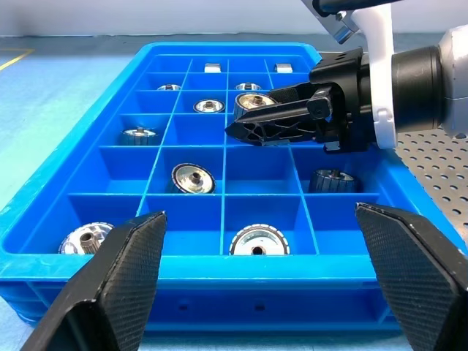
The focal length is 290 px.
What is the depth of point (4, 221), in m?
0.144
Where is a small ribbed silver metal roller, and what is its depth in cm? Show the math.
Location: (325, 180)
Edges: (310, 181), (357, 181)
Size in the image = 357 − 310 = 47 px
Real size ≈ 3.6 cm
Depth = focal length × real size ÷ size in the image = 290 × 3.6 ÷ 47 = 22.2 cm
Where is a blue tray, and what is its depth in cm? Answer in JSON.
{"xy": [34, 219], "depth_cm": 15.7}
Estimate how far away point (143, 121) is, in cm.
27.1
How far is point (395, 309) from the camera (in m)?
0.081
